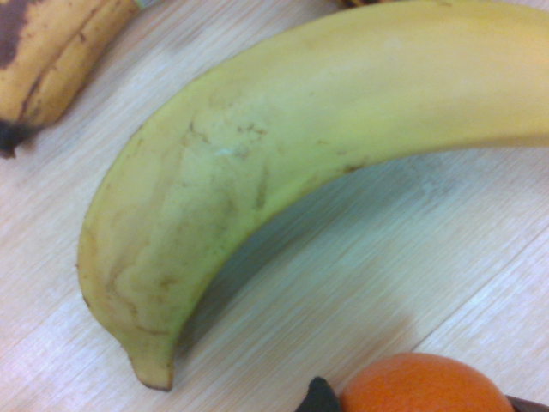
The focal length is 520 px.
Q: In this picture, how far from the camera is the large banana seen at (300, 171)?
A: Its depth is about 11.8 cm.
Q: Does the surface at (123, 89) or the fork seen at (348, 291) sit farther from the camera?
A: I can't see the fork here.
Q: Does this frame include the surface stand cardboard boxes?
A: No
